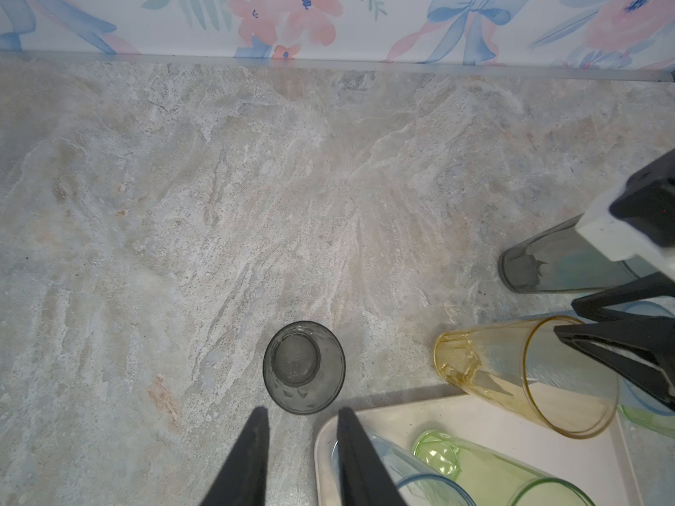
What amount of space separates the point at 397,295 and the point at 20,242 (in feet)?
1.43

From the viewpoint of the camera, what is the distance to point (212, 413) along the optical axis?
0.28 m

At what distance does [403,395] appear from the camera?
1.118 ft

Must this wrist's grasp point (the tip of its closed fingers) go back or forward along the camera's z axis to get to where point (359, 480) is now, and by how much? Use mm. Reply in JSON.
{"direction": "back", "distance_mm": 30}

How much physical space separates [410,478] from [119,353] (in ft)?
0.96

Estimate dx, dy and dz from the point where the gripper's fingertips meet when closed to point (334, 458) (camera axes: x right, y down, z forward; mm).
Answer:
(6, 151, 204)

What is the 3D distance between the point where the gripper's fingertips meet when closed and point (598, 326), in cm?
22.7

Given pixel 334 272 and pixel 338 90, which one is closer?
pixel 334 272

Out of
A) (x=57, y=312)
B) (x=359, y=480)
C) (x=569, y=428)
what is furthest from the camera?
(x=57, y=312)

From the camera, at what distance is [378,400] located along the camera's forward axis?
33.2 cm

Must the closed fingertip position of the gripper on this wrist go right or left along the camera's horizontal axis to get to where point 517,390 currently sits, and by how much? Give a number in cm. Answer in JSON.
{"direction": "right", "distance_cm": 14.5}

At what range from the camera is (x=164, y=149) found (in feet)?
1.10

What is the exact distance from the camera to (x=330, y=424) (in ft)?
1.01

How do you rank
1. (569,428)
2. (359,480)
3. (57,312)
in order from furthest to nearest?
1. (57,312)
2. (569,428)
3. (359,480)

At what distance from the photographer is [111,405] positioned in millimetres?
262

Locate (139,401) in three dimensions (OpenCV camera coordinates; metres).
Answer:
(-0.205, 0.144, 0.269)

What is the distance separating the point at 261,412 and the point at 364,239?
29.7 centimetres

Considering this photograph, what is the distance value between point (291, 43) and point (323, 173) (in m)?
0.19

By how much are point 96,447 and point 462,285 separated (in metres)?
0.45

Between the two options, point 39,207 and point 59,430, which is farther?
point 39,207

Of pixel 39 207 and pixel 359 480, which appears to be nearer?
pixel 359 480

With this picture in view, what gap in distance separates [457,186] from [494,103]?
163 mm

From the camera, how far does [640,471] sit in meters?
0.40

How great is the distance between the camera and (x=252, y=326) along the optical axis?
1.030 feet

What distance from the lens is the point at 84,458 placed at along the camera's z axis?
0.25 meters

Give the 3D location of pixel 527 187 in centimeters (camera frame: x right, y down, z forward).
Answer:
(28.0, -9.2, 46.1)

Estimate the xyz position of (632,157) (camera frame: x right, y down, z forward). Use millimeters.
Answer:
(480, -147, 529)
